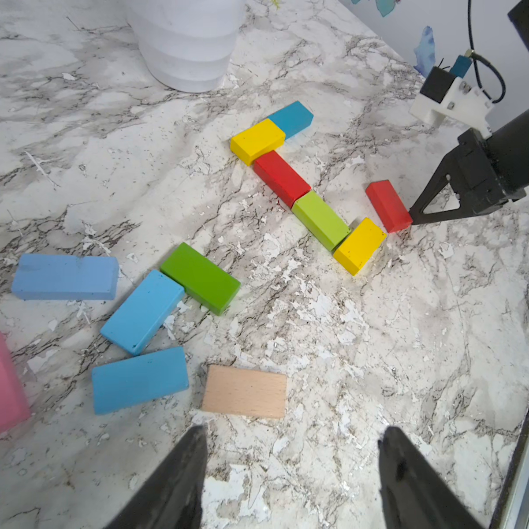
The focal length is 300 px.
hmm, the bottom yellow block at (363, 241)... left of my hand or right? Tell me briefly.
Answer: The answer is right.
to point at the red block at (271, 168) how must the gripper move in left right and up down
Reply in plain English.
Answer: 0.8 inches to the left and 1.4 inches up to line up with the red block at (271, 168).
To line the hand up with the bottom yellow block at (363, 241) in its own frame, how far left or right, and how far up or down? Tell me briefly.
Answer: Go 3.0 inches to the right and 1.1 inches down.
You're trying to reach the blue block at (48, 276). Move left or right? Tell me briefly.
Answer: I'm going with left.
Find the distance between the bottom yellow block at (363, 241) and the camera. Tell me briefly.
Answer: Roughly 12.3 inches.
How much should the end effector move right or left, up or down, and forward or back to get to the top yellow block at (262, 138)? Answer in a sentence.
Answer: Go 1.3 inches to the left, 2.4 inches up and 11.7 inches forward.
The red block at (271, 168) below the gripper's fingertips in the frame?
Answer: No.
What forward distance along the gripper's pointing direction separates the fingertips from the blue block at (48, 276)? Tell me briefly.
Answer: Roughly 4.9 inches ahead of the tips.
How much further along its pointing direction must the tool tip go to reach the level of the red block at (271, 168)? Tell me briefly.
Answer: Approximately 10.6 inches.
